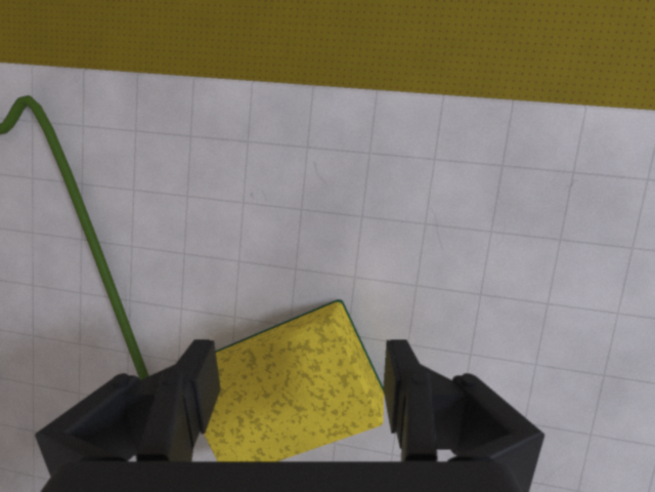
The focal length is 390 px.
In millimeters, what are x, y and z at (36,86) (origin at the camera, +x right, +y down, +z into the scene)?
(-184, -100, 247)

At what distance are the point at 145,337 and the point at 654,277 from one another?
0.30m

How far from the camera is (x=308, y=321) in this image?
0.21m

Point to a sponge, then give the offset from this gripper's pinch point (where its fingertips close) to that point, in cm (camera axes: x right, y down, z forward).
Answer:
[294,388], offset (-0.8, 3.1, 6.1)

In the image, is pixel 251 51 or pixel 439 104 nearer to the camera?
pixel 439 104

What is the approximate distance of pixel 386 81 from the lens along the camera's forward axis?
2.833ft

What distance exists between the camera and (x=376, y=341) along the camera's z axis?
23.6 cm

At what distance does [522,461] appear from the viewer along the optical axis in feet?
0.33

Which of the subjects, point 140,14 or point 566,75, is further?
point 140,14

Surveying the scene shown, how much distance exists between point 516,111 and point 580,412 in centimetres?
17.2

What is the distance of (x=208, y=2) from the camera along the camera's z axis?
89.9 centimetres

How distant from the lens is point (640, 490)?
0.22 metres

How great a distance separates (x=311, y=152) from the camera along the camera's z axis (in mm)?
227

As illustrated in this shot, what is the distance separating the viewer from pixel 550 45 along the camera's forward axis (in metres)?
0.81

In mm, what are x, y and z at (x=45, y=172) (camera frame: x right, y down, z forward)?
(-183, -47, 254)

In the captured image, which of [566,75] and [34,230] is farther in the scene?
[566,75]

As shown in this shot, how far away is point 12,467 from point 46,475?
2.8 centimetres

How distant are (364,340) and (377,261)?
49 mm
